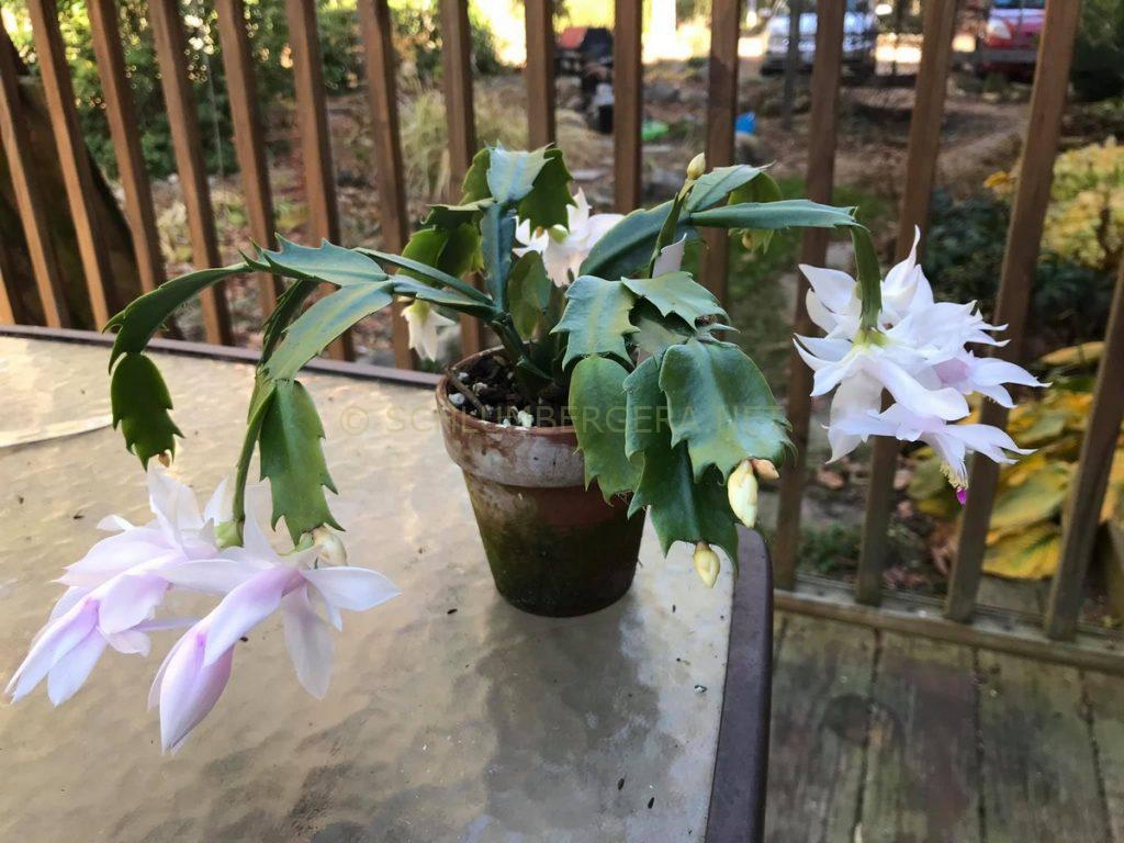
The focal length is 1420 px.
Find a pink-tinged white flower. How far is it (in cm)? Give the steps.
Position in the image: (903, 364)
Edges: (800, 268), (1023, 452)
Size in pixels = √((1023 - 800)² + (452 - 268)²) = 289 px
Actual size ≈ 10.9 cm
Depth = focal length · actual size / size in pixels = 1420 · 10.9 / 289 = 53.6 cm
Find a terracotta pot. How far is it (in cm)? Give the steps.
Position in the image: (541, 514)
Edges: (441, 379), (610, 604)
Size in pixels = √((610 - 441)² + (604 - 379)²) = 281 px
Actual size ≈ 12.1 cm
Depth = focal length · actual size / size in pixels = 1420 · 12.1 / 281 = 61.1 cm
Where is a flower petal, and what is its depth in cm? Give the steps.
Position in the image: (307, 642)
Edges: (293, 589), (322, 698)
Size in pixels = √((322 - 293)² + (698 - 589)²) = 113 px
Actual size ≈ 4.1 cm
Depth = focal length · actual size / size in pixels = 1420 · 4.1 / 113 = 51.5 cm
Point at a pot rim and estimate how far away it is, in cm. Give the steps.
Position in the image: (492, 425)
Edges: (437, 382), (572, 437)
Size in pixels = √((572 - 437)² + (437 - 382)²) = 146 px
Actual size ≈ 6.0 cm
Depth = focal length · actual size / size in pixels = 1420 · 6.0 / 146 = 58.4 cm
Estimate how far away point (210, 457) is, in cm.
80.5
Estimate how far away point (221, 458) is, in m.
0.803
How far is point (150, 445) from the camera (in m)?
0.596
